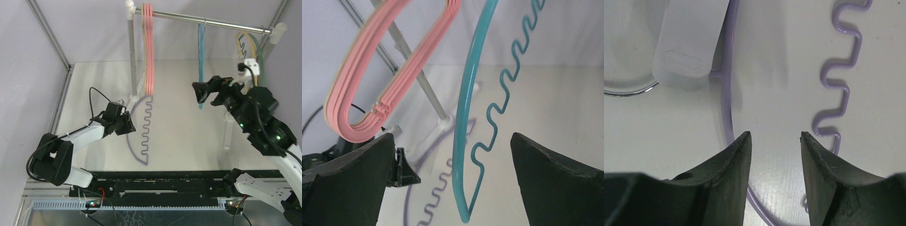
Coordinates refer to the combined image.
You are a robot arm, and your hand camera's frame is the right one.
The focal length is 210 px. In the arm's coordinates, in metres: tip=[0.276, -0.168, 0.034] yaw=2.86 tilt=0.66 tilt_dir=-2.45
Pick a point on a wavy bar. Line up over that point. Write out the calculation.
Wavy bar: pixel (847, 96)
Going straight down, the gripper lands at: (763, 122)
Gap right in the image ≈ 0.085 m
Gap up in the image ≈ 0.012 m
Image right, in the arm's axes = (cos(yaw), sin(yaw)) = (cos(2.86), sin(2.86)) = (-0.961, 0.278)
Image up, in the arm's axes = (-sin(yaw), cos(yaw)) = (-0.278, -0.961)
Move = gap right * image right + gap up * image up = 0.085 * (-0.961, 0.278) + 0.012 * (-0.278, -0.961) = (-0.085, 0.012) m
Target = tip + move = (0.276, -0.168) + (-0.085, 0.012) = (0.191, -0.156) m
Distance to move = sqrt((-0.085)^2 + 0.012^2) = 0.086 m
Lined up to begin with (within 0.02 m)? 0.086 >= 0.02, so no
